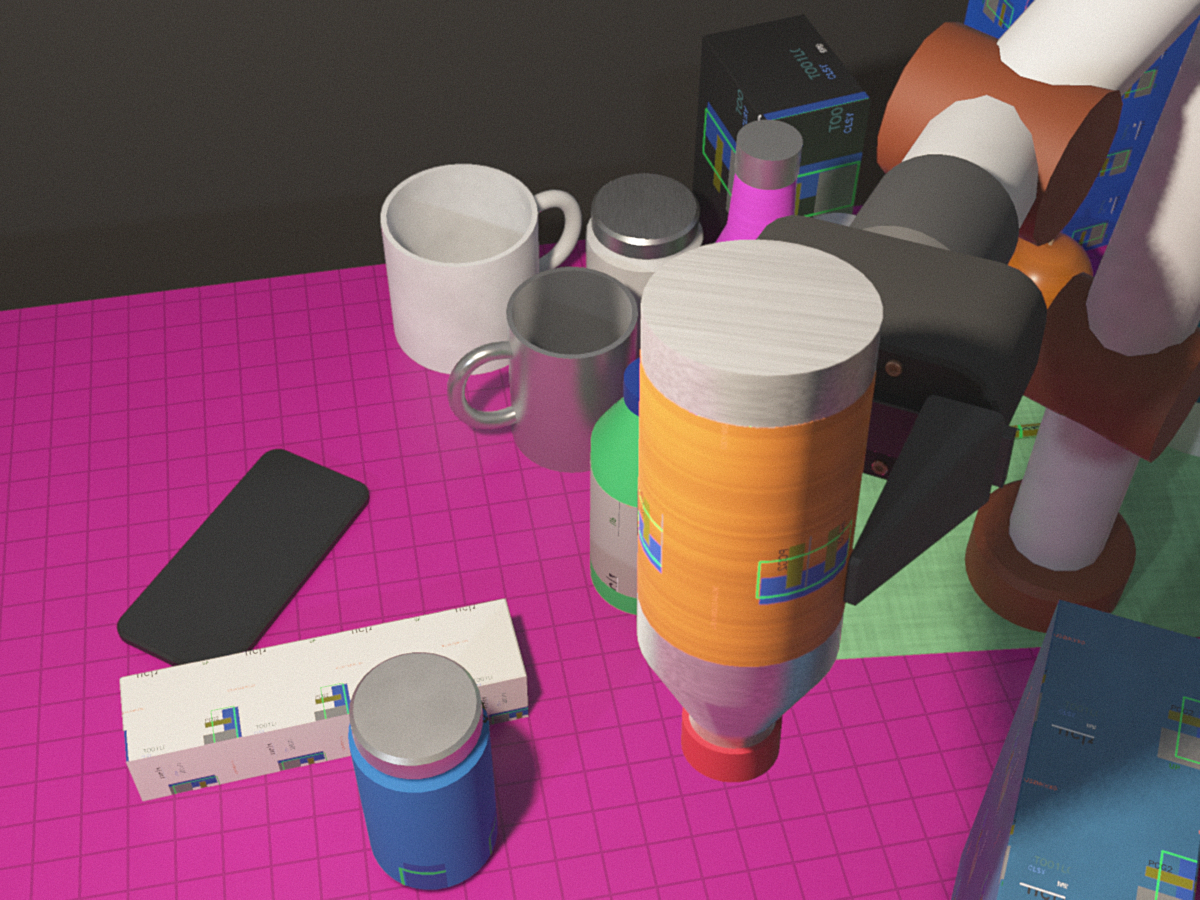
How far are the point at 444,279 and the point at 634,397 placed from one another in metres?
0.199

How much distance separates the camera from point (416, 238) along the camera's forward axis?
0.965 metres

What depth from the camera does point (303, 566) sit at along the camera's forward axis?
2.773 feet

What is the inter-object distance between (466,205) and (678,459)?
60.5 centimetres

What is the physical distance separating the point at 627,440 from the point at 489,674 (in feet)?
0.430

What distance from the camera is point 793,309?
380mm

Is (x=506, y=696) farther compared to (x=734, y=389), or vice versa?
(x=506, y=696)

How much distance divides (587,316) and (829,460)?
52.7cm

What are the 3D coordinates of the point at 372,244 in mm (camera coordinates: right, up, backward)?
(-198, 179, -1384)

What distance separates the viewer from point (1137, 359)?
70.1 cm

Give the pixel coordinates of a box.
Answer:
(297,698)

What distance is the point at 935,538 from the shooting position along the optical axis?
451 millimetres

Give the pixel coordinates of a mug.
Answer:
[464, 232]

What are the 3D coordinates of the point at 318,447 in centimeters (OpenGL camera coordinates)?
(-16.1, 0.1, -91.1)

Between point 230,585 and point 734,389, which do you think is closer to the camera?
point 734,389

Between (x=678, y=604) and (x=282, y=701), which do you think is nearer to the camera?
(x=678, y=604)

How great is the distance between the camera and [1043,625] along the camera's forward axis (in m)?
0.821

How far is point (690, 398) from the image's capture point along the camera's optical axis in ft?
1.220

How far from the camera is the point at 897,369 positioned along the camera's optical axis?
464 mm
